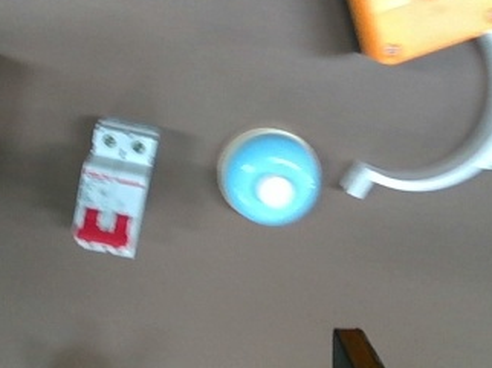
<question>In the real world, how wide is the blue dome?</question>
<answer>6.3 centimetres</answer>
